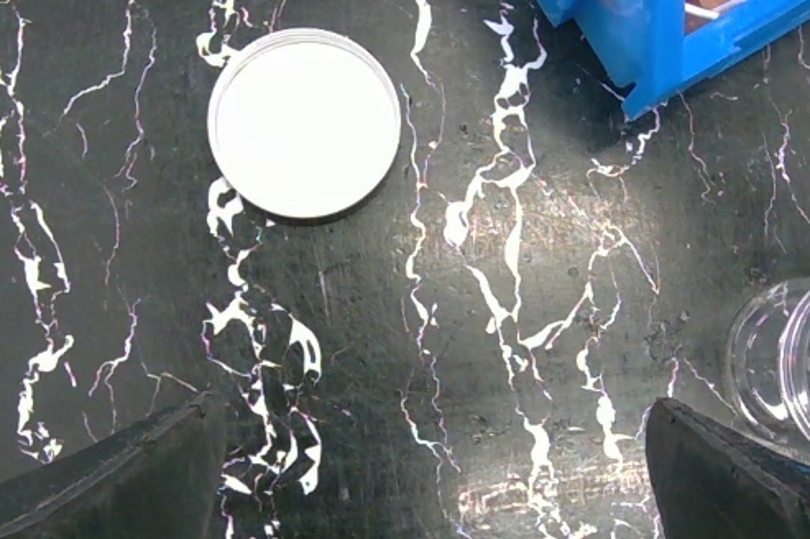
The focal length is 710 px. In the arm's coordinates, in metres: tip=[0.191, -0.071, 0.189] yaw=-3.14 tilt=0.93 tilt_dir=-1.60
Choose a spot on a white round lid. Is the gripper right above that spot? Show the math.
White round lid: at (304, 101)
Going straight down, the gripper lands at: (418, 389)
Error right in the picture ≈ -0.053 m
Error up in the picture ≈ 0.130 m
Picture right, in the arm's axes = (cos(yaw), sin(yaw)) = (cos(-3.14), sin(-3.14)) = (-1.000, -0.002)
Picture up, in the arm's axes = (-sin(yaw), cos(yaw)) = (0.002, -1.000)
Move = error right × picture right + error up × picture up = -0.053 × (-1.000, -0.002) + 0.130 × (0.002, -1.000) = (0.053, -0.130) m
New position = tip + move = (0.191, -0.071) + (0.053, -0.130) = (0.244, -0.201) m
Length of the move = √(0.053² + (-0.130)²) = 0.140 m
Lined up (within 0.02 m)? 0.140 ≥ 0.02, so no
